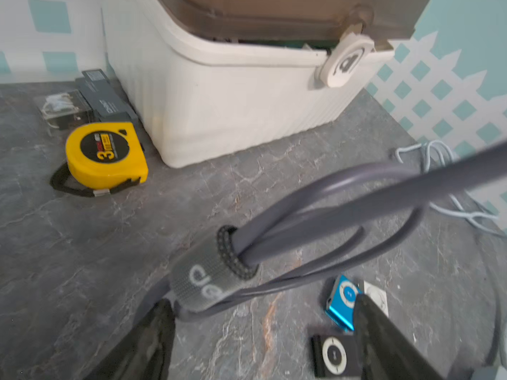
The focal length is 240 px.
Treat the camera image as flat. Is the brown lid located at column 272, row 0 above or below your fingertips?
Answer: above
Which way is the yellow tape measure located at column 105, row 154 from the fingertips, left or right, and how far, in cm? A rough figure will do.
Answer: left: 13 cm
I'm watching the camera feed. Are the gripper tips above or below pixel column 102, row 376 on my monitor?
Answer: above
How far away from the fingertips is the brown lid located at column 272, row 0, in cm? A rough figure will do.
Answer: 17 cm
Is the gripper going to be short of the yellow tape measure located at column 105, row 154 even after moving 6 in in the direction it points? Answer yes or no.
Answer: no
